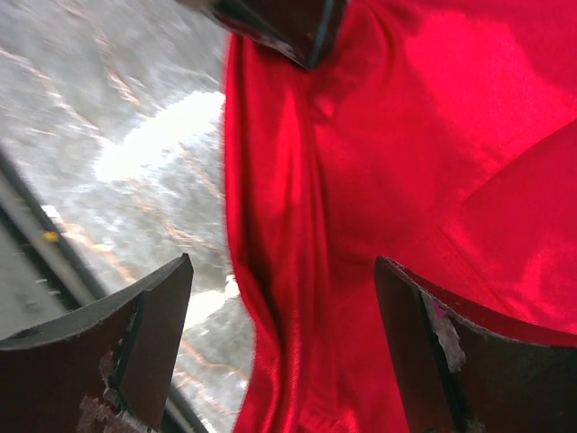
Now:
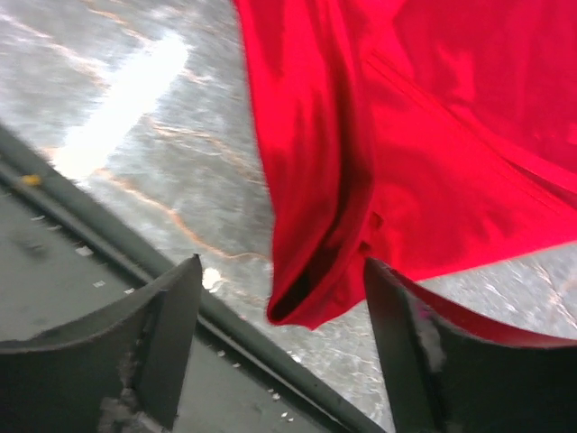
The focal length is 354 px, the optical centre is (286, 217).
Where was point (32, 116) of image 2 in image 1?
[61, 192]
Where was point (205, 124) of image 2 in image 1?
[215, 236]
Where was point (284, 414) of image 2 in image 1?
out of view
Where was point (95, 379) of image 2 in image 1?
on the gripper
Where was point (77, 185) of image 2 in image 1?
[84, 260]
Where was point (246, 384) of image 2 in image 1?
out of view
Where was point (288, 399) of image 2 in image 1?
out of view
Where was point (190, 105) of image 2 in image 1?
[206, 216]
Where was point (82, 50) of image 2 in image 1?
[120, 145]
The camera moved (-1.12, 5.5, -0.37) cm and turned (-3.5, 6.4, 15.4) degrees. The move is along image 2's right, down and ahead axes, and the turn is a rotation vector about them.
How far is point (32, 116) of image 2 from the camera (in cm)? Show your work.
In image 1: (61, 192)
Lens distortion: small
Without the rotation = (61, 192) rotated by (3.5, -6.4, -15.4) degrees = (0, 239)
Shift in y = 239 - 116 = 123 px
Pixels from centre = 239 - 217 = 22 px
Depth = (focal length * move down - pixels from centre * move ahead) / shift = (354 * 5.5 - 22 * (-0.37)) / 123 = (1947 - (-8.14)) / 123 = 1955.14 / 123 = 15.9 cm
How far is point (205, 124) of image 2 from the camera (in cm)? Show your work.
In image 1: (215, 236)
Lens distortion: small
Without the rotation = (215, 236) rotated by (3.5, -6.4, -15.4) degrees = (178, 239)
Shift in y = 239 - 124 = 115 px
Pixels from centre = 239 - 217 = 22 px
Depth = (focal length * move down - pixels from centre * move ahead) / shift = (354 * 5.5 - 22 * (-0.37)) / 115 = (1947 - (-8.14)) / 115 = 1955.14 / 115 = 17.0 cm
